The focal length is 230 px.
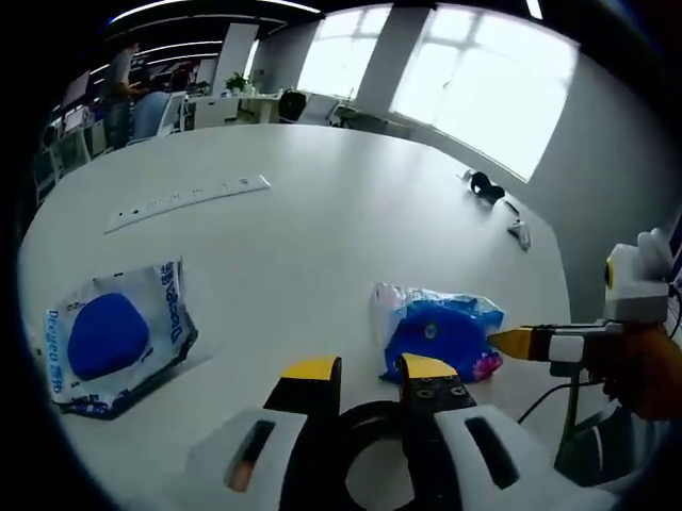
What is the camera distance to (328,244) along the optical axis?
0.899 feet

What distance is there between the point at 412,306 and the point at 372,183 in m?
0.367

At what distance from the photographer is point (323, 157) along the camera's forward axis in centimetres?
52.7

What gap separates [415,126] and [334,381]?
2659 millimetres

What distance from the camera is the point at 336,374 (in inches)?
3.70

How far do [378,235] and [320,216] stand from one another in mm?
89

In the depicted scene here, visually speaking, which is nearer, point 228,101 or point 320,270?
point 320,270

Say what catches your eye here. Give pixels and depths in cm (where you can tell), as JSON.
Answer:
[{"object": "black cable coil", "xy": [362, 413]}, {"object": "blue disc", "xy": [112, 335]}, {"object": "white power strip", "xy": [187, 197], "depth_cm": 25.8}, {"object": "white table", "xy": [320, 234], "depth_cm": 28.4}]

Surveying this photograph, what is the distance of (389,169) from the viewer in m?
0.605

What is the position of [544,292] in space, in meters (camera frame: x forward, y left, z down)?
(0.376, -0.400, 0.066)

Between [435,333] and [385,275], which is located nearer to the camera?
[435,333]

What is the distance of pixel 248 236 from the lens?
0.241m

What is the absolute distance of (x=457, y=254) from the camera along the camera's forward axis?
0.357m

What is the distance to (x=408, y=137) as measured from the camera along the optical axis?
219.5 cm

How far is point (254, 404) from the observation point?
0.397ft

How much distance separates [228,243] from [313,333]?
14.4 cm

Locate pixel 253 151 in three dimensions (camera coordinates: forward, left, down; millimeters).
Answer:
(448, 261, -264)

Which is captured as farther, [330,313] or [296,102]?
[296,102]
